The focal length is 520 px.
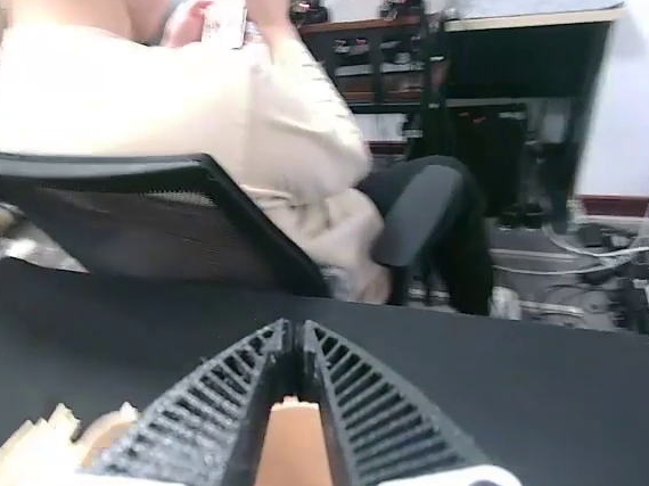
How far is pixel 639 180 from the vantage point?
1507 millimetres

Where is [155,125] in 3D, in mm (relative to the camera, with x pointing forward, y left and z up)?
(461, 151, 105)

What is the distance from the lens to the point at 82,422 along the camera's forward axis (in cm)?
44.0

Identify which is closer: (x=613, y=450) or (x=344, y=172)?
(x=613, y=450)

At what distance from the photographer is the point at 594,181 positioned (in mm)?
1566

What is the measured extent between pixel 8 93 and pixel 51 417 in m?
0.310

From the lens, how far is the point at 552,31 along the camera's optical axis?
1265 millimetres

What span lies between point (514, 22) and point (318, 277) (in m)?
0.967

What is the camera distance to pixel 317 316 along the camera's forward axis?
49.5 centimetres

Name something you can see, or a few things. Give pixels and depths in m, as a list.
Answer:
- chair (137, 217): 0.509 m

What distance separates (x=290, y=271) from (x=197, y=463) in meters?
0.437

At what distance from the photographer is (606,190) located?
1568mm

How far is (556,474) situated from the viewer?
1.208 ft

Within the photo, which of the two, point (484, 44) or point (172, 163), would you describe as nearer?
point (172, 163)

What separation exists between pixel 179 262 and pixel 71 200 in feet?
0.405

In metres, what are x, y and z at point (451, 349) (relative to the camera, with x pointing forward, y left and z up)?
(0.460, -0.113, -0.095)

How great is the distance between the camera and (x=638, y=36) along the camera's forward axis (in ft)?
4.223

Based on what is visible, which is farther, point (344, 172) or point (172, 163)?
point (344, 172)
